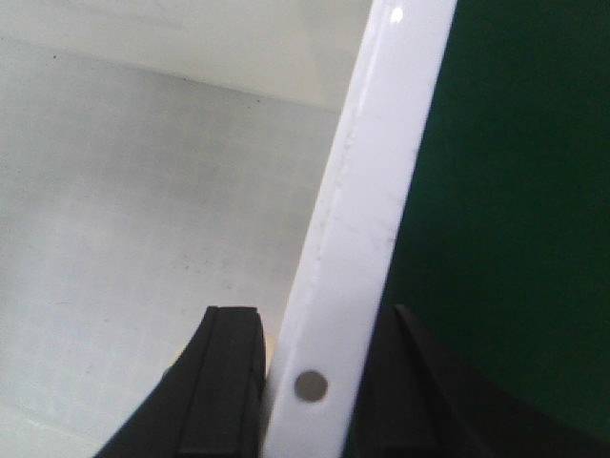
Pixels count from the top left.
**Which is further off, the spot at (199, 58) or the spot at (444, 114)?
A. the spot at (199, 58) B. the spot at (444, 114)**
B

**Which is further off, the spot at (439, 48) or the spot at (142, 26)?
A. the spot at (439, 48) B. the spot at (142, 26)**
B

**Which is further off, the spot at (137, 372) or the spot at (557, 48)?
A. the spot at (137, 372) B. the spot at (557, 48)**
B

